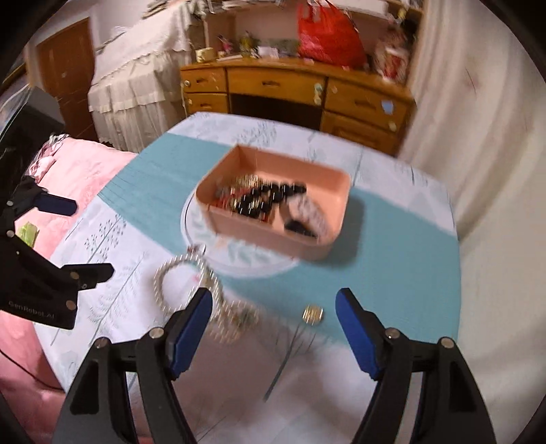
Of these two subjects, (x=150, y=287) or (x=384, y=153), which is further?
(x=384, y=153)

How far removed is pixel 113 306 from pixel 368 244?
342mm

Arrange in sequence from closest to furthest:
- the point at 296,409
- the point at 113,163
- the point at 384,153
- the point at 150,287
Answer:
the point at 296,409 < the point at 150,287 < the point at 113,163 < the point at 384,153

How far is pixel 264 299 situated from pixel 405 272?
0.592 feet

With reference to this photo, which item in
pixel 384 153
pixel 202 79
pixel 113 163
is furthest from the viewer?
pixel 202 79

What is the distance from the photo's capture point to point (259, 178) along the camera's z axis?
1.024 feet

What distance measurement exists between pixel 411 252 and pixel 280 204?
192mm

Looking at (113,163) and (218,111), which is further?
(218,111)

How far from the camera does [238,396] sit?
0.15m

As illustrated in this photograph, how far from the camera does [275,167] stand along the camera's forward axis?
30.2 cm

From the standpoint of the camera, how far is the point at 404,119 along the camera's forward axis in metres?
0.60

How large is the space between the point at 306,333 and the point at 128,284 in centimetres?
22.3

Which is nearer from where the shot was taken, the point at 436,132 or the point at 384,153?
the point at 436,132

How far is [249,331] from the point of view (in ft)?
0.64

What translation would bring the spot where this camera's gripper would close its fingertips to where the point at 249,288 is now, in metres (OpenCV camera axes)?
(-0.027, 0.021, 0.091)

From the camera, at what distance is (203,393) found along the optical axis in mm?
154

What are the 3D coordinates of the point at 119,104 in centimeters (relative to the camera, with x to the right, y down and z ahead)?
(-119.1, -100.9, 103.6)

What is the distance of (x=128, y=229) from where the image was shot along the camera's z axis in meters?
0.26

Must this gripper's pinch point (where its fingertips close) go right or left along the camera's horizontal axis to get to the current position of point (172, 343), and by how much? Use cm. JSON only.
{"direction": "left", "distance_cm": 3.9}

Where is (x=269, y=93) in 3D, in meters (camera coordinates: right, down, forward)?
(-0.022, -0.639, 0.786)

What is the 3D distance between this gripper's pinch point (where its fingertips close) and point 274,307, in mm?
88

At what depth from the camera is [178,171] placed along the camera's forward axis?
0.34 meters

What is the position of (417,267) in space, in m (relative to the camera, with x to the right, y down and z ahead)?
(0.192, 0.043, 0.230)

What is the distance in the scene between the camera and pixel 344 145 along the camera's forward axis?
38.2cm

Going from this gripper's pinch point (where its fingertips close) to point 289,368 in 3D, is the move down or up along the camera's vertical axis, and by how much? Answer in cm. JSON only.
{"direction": "down", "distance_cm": 9.3}

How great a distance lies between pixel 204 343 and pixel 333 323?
0.443 feet

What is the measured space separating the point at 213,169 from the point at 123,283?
0.19 m
